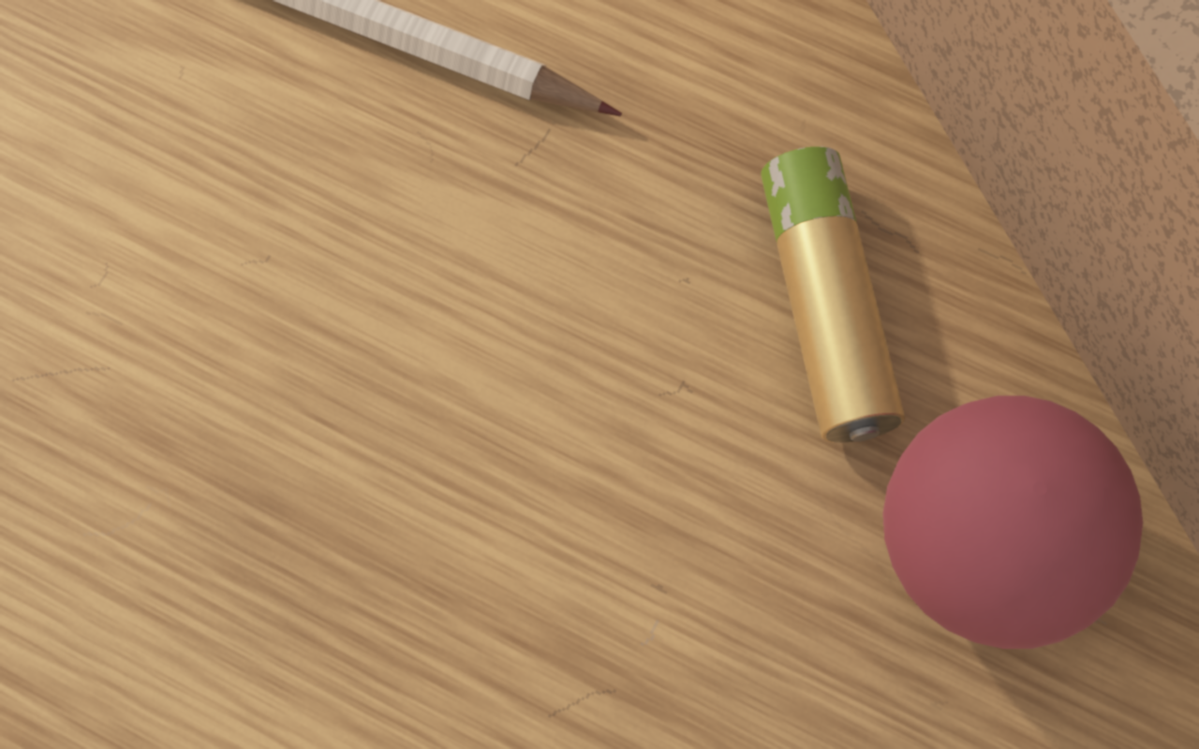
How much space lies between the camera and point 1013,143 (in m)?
0.300

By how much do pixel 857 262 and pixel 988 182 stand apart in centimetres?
3.2

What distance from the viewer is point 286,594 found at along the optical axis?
0.299m

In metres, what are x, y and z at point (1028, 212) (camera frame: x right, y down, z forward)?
(0.073, -0.028, 0.306)

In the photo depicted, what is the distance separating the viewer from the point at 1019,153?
0.981 feet

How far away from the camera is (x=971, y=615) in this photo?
270 mm

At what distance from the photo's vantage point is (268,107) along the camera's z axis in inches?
12.92

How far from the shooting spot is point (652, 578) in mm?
299

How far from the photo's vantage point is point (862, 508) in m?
0.303

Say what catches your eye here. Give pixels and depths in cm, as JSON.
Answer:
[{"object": "battery", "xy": [832, 296], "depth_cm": 30.0}]

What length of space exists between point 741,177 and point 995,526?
90 millimetres

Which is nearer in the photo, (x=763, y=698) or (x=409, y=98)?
(x=763, y=698)

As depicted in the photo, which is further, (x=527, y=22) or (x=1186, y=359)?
(x=527, y=22)

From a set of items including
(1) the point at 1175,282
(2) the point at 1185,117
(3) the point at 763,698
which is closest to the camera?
(2) the point at 1185,117

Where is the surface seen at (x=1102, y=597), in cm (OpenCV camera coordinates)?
(7.6, 3.4, 26.9)

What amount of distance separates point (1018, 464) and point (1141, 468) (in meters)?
0.051

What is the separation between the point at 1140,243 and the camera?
0.272 m

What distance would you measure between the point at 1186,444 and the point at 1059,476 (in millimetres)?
35
